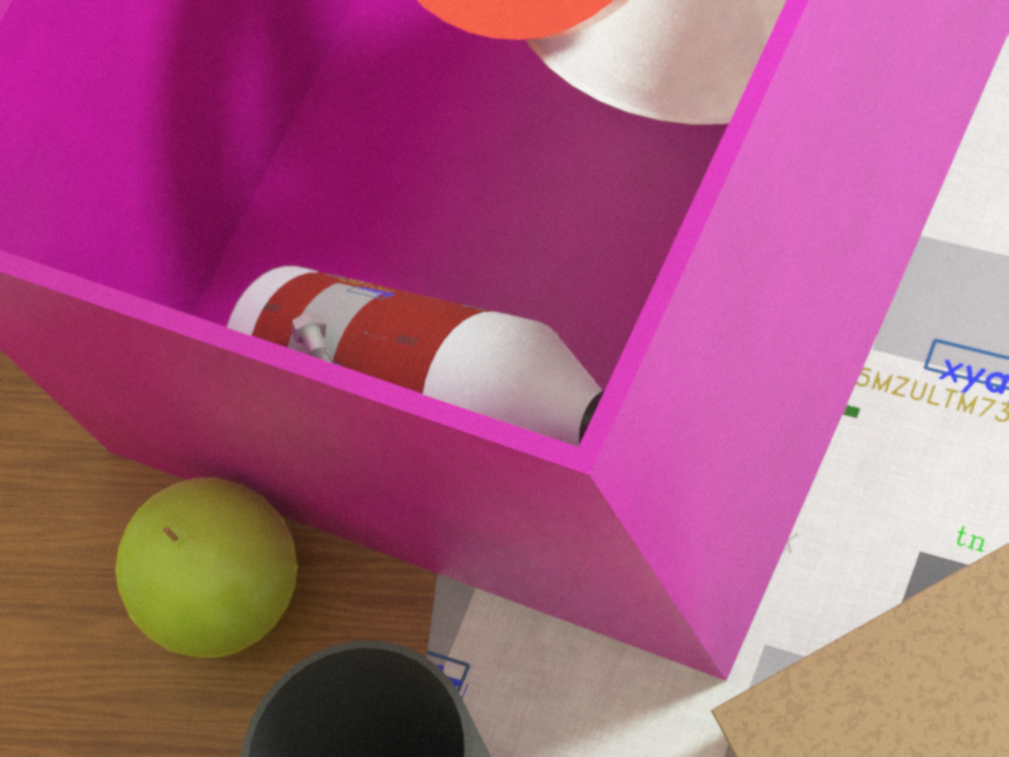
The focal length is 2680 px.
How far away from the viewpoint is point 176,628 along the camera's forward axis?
42.24 inches

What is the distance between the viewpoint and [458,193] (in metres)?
1.176

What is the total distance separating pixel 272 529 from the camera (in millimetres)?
1083

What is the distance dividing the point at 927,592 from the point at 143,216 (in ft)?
1.197

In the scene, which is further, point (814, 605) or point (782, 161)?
point (814, 605)

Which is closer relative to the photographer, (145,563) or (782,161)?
(782,161)

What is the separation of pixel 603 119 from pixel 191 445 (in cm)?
23.5

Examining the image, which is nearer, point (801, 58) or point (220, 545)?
point (801, 58)

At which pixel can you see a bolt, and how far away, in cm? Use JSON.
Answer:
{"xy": [311, 335], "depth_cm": 105.5}

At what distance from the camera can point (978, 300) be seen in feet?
3.581

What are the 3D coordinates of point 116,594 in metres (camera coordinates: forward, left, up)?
(1.146, 0.166, -0.092)

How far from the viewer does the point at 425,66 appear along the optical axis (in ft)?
3.963

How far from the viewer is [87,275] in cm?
110.6

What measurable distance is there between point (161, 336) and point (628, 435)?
175 mm

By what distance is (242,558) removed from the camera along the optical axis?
106.9 centimetres

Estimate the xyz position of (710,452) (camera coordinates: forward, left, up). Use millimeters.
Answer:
(958, -73, -26)

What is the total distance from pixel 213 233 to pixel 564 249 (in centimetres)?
15.8

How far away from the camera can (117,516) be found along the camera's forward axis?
1.161 m
